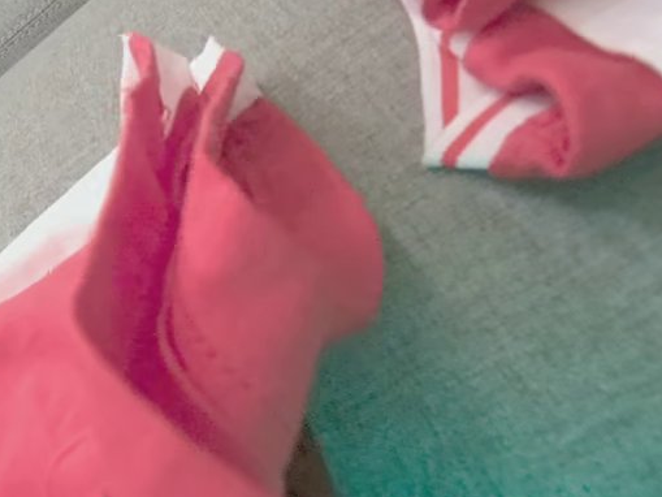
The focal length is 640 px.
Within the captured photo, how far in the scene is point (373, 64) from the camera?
0.158 m

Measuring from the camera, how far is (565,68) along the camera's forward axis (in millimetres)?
111

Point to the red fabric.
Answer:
(112, 413)

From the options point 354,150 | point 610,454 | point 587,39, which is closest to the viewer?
point 610,454

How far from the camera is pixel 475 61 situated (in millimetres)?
129

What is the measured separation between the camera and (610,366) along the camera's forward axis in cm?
10.1

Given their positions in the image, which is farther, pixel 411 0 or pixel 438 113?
pixel 411 0

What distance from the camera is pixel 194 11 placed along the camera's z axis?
219mm

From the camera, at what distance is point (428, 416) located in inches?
4.18

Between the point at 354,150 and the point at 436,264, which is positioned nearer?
the point at 436,264

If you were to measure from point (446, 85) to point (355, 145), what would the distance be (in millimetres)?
22

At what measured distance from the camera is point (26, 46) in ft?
1.542

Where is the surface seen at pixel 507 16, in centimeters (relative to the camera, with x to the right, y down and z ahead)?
(3.2, -4.2, 12.9)

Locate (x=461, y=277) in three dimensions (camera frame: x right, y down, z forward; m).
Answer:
(0.022, 0.005, 0.117)

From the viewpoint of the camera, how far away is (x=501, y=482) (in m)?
0.097

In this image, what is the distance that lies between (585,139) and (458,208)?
27 millimetres

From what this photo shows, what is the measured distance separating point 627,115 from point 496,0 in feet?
0.108
